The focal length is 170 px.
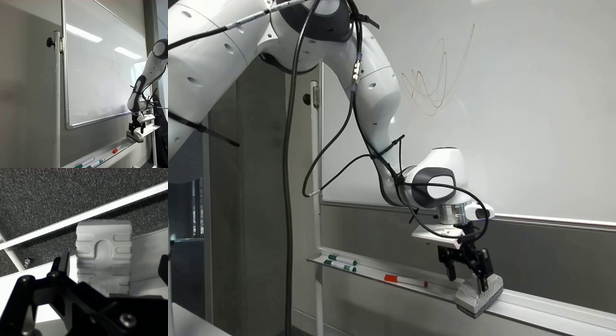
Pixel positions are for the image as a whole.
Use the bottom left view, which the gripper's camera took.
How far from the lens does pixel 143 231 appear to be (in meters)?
0.898

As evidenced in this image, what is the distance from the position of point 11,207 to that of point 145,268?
0.842 meters

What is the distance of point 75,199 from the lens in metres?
0.842

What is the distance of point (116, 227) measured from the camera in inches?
6.00

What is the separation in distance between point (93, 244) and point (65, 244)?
840mm

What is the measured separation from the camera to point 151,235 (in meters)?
0.224

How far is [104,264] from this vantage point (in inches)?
6.24

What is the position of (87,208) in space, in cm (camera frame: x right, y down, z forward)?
(1.5, -22.2, 86.0)

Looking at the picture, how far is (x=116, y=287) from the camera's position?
160 mm

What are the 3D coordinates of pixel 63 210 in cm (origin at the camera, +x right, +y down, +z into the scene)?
(-10.8, -21.8, 87.7)

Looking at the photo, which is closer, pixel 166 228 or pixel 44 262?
pixel 166 228

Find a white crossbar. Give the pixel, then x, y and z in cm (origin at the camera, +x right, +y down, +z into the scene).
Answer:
[113, 204], at (10.9, -17.8, 63.9)

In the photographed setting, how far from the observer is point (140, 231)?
901mm

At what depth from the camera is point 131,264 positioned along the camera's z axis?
245 mm

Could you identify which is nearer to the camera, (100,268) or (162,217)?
(100,268)

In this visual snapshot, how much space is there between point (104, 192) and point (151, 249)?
646 millimetres

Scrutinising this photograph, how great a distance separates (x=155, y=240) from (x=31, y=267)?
974 millimetres

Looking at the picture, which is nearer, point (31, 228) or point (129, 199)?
point (129, 199)
